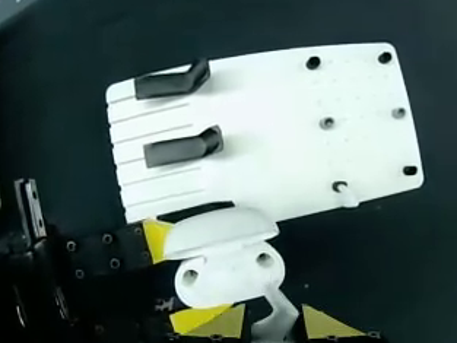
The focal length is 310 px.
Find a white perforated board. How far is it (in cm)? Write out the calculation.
Pixel: (279, 164)
Endpoints: (250, 54), (277, 220)
Apparent size = sqrt((277 - 250)**2 + (220 - 54)**2) = 168 px
Real size ~ 15.9 cm
Distance from the camera = focal length * real size / apparent size = 310 * 15.9 / 168 = 29.3 cm
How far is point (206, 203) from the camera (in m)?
0.266
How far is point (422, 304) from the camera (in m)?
0.321
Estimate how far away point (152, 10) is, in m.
0.262
